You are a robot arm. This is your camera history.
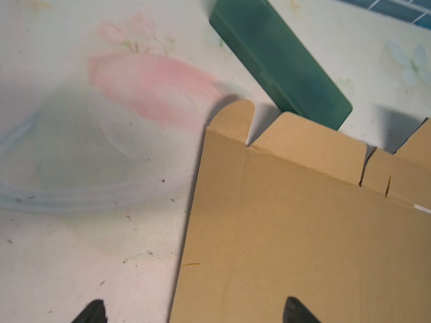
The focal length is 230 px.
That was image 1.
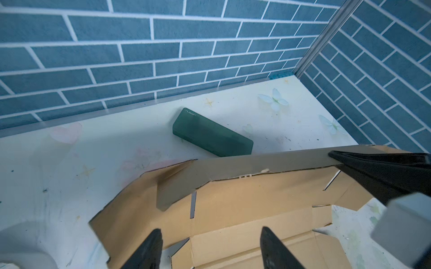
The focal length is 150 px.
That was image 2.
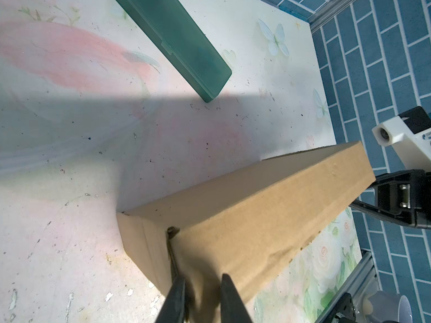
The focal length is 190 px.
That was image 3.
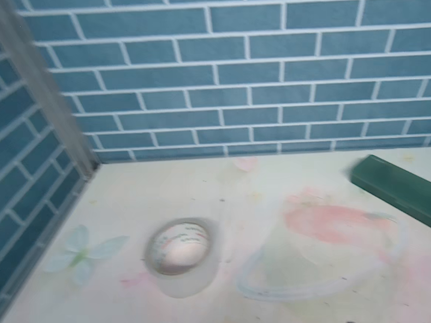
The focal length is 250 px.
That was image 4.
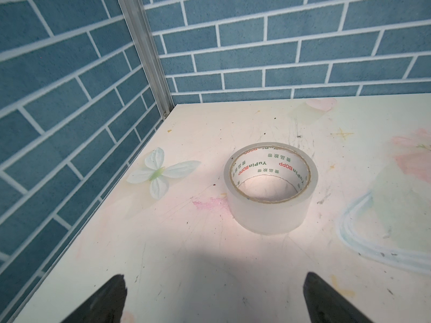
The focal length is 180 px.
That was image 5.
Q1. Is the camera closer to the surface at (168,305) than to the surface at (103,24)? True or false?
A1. True

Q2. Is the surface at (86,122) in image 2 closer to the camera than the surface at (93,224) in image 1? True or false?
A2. False

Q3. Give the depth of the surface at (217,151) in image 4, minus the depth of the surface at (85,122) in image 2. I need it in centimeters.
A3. 27.0 cm

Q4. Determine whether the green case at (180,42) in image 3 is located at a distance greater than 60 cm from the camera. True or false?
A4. False

